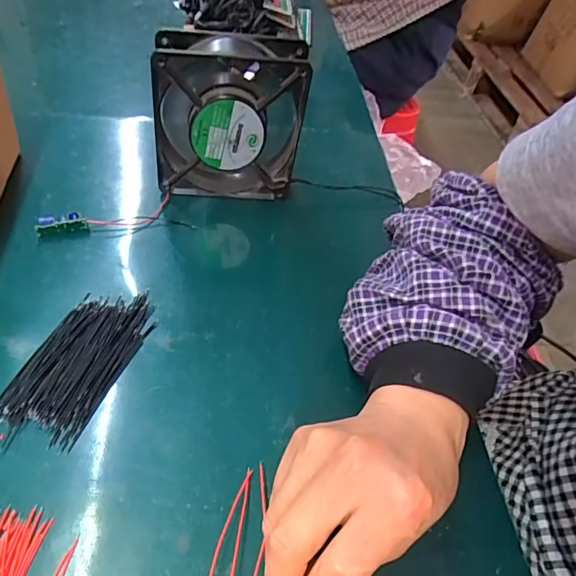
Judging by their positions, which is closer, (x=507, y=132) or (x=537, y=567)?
(x=537, y=567)

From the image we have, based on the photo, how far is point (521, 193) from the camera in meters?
0.30

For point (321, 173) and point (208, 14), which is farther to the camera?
point (208, 14)

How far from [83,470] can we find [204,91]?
0.972 ft

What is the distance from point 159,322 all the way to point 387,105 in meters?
0.93

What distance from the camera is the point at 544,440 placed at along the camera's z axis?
33.5 cm

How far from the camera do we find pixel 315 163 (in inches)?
19.86

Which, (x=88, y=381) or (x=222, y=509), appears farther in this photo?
(x=88, y=381)

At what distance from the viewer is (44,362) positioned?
284 mm

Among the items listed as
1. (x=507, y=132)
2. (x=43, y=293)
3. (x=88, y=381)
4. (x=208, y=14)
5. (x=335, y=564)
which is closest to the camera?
(x=335, y=564)

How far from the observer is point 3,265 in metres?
0.35

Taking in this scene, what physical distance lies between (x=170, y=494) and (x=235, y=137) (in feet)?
0.95

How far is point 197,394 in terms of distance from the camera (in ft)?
0.98

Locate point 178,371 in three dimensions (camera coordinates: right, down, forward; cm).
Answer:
(-7.8, 5.9, 30.9)

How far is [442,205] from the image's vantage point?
0.37m

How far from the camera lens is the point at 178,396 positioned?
295 millimetres

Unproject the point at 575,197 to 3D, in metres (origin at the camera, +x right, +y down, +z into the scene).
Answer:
(0.154, -0.045, 0.288)

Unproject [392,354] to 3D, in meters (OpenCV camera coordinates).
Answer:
(0.063, 0.043, 0.293)

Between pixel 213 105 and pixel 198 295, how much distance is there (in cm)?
14.8

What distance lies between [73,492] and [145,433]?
0.179 feet

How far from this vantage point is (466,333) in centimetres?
28.2

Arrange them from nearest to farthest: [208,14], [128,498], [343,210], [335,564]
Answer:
[335,564], [128,498], [343,210], [208,14]

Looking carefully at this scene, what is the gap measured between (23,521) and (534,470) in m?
0.33
